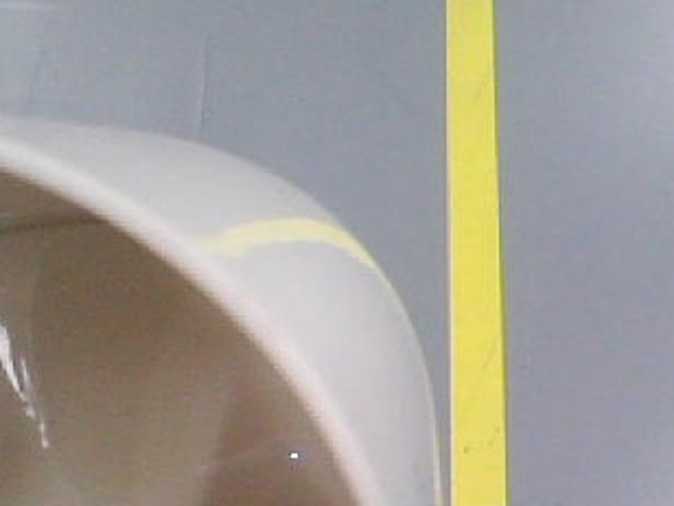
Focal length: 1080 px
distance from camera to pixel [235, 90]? approx. 1363 millimetres
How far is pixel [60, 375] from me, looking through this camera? approx. 204 millimetres
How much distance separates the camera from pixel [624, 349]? approx. 1124 millimetres
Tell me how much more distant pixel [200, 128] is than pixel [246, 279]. approx. 1252 millimetres
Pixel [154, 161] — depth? approx. 115 millimetres
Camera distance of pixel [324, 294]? approx. 112 millimetres
